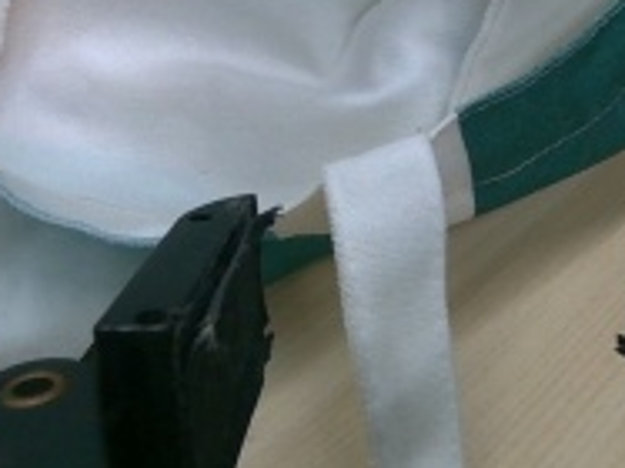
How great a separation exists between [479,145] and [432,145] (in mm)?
14

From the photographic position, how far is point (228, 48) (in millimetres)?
199

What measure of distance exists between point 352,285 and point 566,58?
74 millimetres

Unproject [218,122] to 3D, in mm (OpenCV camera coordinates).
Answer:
(-24, -30, 194)

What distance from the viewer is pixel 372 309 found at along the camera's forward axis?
0.137 meters

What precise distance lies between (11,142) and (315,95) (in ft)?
0.263

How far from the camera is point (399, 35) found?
18.5 cm

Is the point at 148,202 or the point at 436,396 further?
the point at 148,202

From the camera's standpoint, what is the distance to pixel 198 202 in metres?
0.186

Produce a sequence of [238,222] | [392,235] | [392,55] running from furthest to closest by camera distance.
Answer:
[392,55] > [392,235] > [238,222]

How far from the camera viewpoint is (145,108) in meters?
0.199

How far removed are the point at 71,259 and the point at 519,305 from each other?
11.5cm

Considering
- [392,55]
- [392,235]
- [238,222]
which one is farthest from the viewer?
[392,55]

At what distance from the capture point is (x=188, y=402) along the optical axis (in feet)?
0.243

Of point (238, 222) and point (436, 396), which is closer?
point (238, 222)

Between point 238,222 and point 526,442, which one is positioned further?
point 526,442

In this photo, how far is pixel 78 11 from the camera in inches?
8.07

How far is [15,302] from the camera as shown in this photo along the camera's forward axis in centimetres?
17.9

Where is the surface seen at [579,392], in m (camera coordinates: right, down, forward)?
(0.067, 0.040, 0.178)

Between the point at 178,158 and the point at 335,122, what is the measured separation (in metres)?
0.043

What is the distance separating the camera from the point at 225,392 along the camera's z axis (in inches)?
3.39

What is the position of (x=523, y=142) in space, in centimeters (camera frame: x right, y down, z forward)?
(5.0, -2.2, 16.7)

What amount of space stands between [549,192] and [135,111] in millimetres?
121
